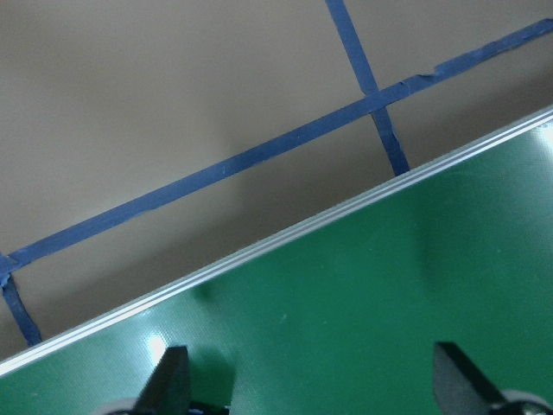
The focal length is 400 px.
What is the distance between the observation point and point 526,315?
7.26 inches

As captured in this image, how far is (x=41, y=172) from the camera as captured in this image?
23.3 centimetres

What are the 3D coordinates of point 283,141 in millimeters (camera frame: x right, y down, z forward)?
(3, -40, 241)

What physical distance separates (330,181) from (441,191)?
78 mm

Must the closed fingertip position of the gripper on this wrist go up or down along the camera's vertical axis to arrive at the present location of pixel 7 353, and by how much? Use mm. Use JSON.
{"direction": "down", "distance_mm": 29}

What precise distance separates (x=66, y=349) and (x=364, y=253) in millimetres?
135

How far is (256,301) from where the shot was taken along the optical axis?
0.18 m

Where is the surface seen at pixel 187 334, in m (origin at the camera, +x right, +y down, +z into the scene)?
(-0.040, 0.055, 0.174)

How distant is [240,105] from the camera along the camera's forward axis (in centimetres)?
23.8

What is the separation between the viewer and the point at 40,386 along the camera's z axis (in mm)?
172

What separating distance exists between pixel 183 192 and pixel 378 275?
0.406ft

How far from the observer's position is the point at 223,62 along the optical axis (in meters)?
0.23

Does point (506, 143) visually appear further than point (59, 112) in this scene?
No

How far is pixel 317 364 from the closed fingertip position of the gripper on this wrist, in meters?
0.02

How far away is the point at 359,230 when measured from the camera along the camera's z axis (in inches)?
6.95

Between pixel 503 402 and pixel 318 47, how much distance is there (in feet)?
0.66

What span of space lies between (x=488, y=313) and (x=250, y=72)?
17.9 centimetres

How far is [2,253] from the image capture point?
23.4 cm

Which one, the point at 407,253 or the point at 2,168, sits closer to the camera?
the point at 407,253

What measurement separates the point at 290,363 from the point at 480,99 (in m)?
0.19

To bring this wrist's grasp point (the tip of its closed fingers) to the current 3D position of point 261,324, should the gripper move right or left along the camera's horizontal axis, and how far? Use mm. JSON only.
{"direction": "left", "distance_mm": 19}

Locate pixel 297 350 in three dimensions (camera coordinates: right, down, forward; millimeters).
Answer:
(9, 63, 178)

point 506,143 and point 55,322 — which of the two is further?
point 55,322

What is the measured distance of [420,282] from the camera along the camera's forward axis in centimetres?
18.0

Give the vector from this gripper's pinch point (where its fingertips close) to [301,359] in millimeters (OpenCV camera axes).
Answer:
(-1, 10, 19)
